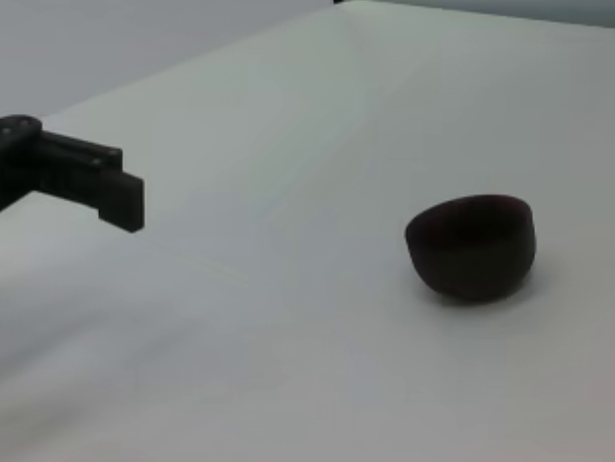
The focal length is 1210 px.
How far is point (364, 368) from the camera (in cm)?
45.7
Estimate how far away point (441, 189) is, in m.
0.600
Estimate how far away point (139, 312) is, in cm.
55.2
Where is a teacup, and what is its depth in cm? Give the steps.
Position in the image: (473, 248)
Edges: (412, 260), (535, 240)
Span in the image = √((535 − 412)² + (260 − 240)²) = 125 px
Real span ≈ 4.8 cm
Distance = focal length × real span ÷ span in the image = 1210 × 4.8 ÷ 125 = 46.5 cm
